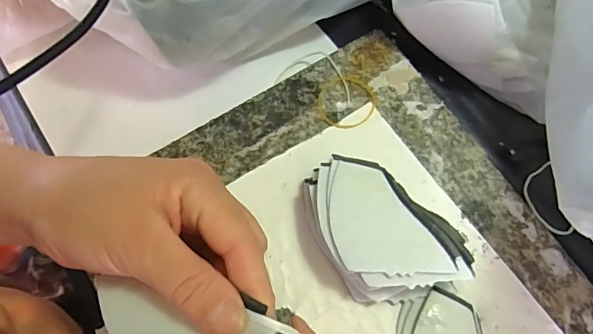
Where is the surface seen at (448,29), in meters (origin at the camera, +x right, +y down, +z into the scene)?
(0.117, -0.106, 0.340)

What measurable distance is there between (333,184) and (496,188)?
0.137 metres

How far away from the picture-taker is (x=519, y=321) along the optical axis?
0.309 metres

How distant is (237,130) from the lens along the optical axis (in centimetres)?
35.1

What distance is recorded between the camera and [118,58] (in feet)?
1.286

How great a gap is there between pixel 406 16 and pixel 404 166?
0.385ft

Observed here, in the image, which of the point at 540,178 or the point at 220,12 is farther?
the point at 540,178

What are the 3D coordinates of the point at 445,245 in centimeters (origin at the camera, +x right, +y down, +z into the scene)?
(9.4, 5.0, 28.0)

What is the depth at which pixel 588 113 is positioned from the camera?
270 mm

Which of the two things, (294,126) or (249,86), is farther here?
(249,86)

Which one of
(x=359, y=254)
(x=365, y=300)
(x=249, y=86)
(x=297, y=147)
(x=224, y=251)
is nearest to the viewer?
(x=224, y=251)

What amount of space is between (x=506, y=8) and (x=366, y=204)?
0.584 feet

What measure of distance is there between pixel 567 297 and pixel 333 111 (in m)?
0.217

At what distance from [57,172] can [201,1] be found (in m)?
0.165

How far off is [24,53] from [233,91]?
7.25 inches

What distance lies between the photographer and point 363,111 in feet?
1.174

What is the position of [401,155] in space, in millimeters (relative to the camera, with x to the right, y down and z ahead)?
(82, -9, 347)

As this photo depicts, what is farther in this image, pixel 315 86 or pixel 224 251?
pixel 315 86

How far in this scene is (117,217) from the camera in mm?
190

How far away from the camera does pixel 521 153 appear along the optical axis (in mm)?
370

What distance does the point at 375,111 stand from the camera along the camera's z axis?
1.173ft

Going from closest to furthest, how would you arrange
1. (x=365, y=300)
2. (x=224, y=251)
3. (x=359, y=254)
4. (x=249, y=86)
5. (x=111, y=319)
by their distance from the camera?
1. (x=224, y=251)
2. (x=111, y=319)
3. (x=359, y=254)
4. (x=365, y=300)
5. (x=249, y=86)

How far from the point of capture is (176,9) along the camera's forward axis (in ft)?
1.005
